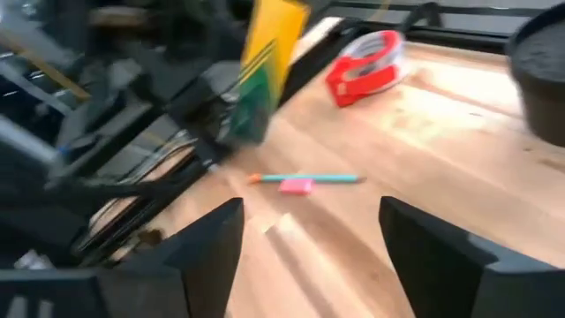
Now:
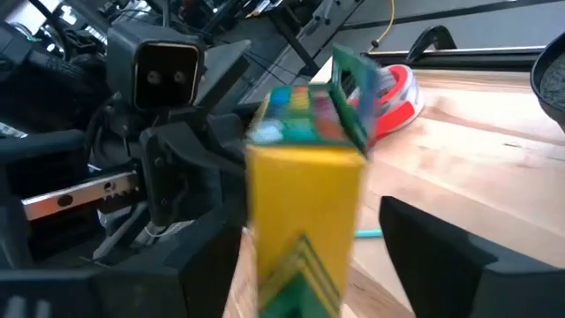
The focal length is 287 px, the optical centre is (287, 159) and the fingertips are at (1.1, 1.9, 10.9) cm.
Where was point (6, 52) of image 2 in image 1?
out of view
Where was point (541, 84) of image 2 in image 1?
[514, 55]
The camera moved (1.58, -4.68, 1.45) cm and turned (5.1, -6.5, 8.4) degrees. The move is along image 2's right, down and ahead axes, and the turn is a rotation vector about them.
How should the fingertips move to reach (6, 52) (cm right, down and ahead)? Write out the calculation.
In image 1: out of view, so can't triangulate
Estimated depth ~ 17.4 cm
Right of the camera ~ -17.3 cm
Down from the camera ~ -6.5 cm
Offset = (right, down, depth) - fingertips = (-17.3, -6.5, 17.4) - (1.1, 1.9, 10.9) = (-18.4, -8.4, 6.5) cm
Between the fingers? no
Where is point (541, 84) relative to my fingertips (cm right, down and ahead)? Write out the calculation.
In image 1: (514, 55)
Lens distortion: small
Corrected for the turn = (514, 55) rotated by (-5.1, 6.5, -8.4) degrees = (545, 38)
Disparity in y = 38 - 84 = -46 px
Pixels from centre = 38 - 159 = -121 px
Depth = (focal length * move down - pixels from centre * move ahead) / disparity = (287 * (-4.68) - (-121) * 1.45) / (-46) = (-1343.16 - (-175.45)) / (-46) = -1167.71 / (-46) = 25.4 cm
Right of the camera ~ 22.8 cm
Down from the camera ~ -6.8 cm
Offset = (right, down, depth) - fingertips = (22.8, -6.8, 25.4) - (1.1, 1.9, 10.9) = (21.7, -8.7, 14.5) cm
Between the fingers? no
